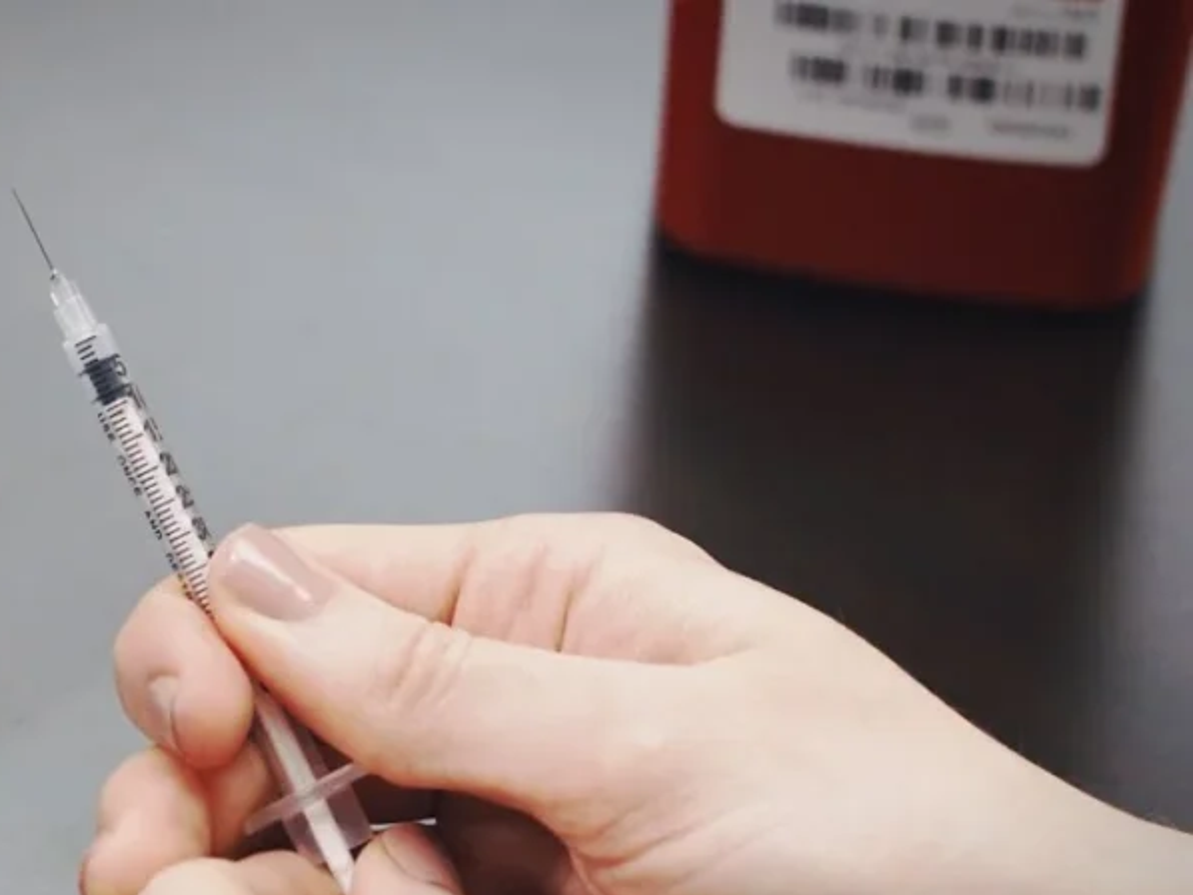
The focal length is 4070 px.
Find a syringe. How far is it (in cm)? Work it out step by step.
Location: (192, 548)
Edge pixels: (14, 198), (352, 880)
Size in the image = sqrt((352 - 14)**2 + (880 - 198)**2) = 761 px
Actual size ~ 9.5 cm
Distance = focal length * actual size / size in the image = 4070 * 9.5 / 761 = 50.8 cm
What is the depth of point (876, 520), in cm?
59.0
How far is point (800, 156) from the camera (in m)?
0.615
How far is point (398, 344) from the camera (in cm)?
62.4
